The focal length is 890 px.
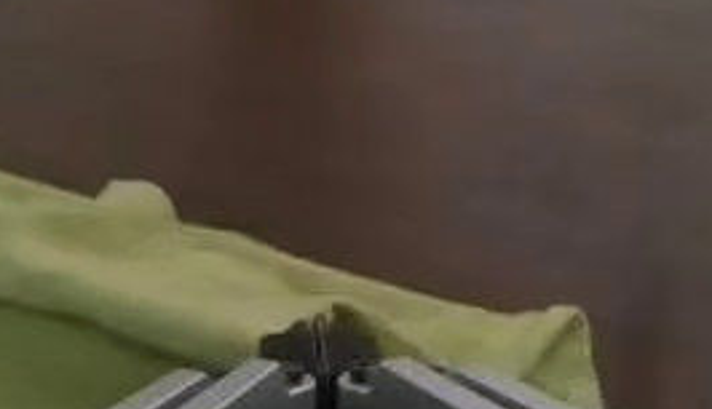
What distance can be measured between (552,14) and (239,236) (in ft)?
0.74

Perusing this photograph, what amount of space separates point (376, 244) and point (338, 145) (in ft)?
0.20

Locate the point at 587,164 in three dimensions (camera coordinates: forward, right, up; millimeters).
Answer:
(409, 103, 19)

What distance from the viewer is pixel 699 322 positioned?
14.05 inches

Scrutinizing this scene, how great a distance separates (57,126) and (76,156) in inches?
0.94

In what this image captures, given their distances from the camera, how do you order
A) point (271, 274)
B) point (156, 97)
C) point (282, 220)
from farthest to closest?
point (156, 97), point (282, 220), point (271, 274)

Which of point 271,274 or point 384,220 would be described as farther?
point 384,220

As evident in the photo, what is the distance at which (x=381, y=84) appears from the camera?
0.44 m

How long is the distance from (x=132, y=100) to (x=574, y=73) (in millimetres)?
222

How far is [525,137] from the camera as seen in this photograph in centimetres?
42.0

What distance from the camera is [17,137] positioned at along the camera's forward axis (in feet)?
1.38

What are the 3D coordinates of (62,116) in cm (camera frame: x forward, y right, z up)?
(43.0, -14.8, 4.4)

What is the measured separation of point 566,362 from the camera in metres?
0.33

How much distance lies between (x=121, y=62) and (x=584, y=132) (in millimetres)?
237

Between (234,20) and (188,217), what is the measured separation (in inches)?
5.57

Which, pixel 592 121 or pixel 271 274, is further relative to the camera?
pixel 592 121

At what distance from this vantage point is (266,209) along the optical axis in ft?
1.29

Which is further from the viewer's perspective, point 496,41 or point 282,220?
point 496,41

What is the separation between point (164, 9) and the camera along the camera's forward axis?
0.48 meters

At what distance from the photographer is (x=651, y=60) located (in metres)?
0.46

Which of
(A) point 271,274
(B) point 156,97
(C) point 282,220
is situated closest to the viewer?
(A) point 271,274

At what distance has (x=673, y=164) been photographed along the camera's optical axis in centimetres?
40.9

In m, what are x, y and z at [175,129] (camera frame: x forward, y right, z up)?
(0.423, -0.089, 0.037)
